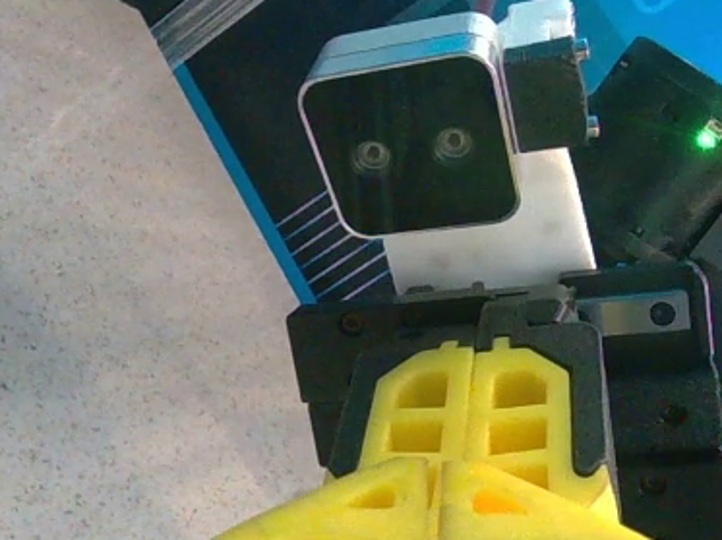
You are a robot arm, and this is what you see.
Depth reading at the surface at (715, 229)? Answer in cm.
The depth is 23.5 centimeters.

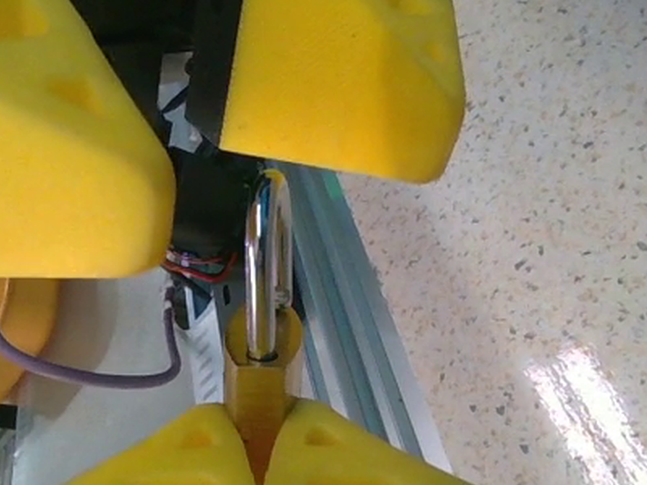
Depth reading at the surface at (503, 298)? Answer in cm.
The depth is 27.0 centimeters.

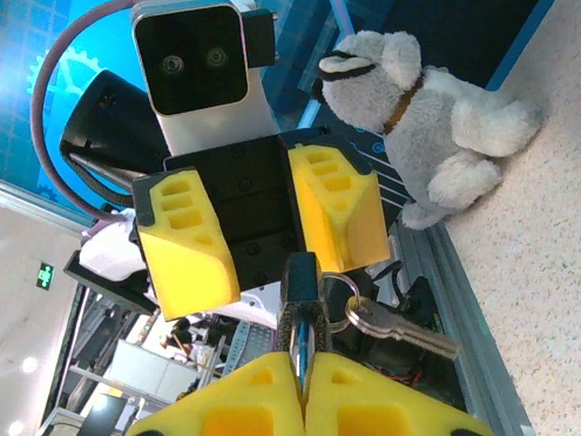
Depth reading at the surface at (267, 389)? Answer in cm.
The depth is 7.6 centimeters.

